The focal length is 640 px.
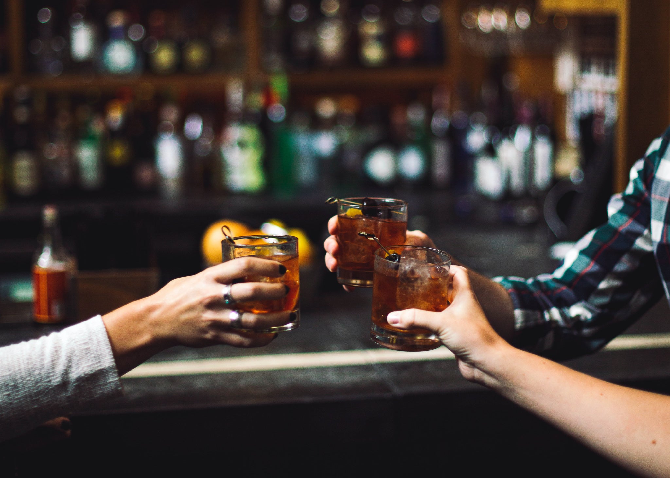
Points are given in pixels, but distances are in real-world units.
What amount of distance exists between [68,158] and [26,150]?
7.0 inches

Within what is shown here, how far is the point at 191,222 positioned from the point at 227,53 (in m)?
0.83

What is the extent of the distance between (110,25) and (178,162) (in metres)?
0.66

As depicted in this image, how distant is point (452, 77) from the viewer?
277 centimetres

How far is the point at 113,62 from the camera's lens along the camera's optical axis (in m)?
2.65

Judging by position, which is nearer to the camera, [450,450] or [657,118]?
[450,450]

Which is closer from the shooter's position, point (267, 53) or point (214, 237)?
point (214, 237)

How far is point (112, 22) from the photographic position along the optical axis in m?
2.66

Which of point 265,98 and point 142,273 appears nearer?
point 142,273

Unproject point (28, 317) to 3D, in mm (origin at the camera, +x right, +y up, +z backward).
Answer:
(-585, -151, -1226)

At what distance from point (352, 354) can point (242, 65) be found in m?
1.98

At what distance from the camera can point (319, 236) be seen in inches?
101

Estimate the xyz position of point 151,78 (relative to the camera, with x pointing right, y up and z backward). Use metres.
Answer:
(-0.76, 0.67, -2.66)

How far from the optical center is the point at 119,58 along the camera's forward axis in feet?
8.69

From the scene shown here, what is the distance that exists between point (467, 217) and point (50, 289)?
1695 mm

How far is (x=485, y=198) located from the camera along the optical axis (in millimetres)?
2416

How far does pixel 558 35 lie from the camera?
226 cm

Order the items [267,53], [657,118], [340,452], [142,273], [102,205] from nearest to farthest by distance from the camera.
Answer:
1. [340,452]
2. [142,273]
3. [657,118]
4. [102,205]
5. [267,53]

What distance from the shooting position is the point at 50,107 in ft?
9.38

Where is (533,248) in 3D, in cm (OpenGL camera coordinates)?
(57, -3, -185)

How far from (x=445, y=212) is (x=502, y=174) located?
0.29 meters

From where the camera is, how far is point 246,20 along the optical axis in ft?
8.79

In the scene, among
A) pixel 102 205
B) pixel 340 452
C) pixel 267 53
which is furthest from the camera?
pixel 267 53
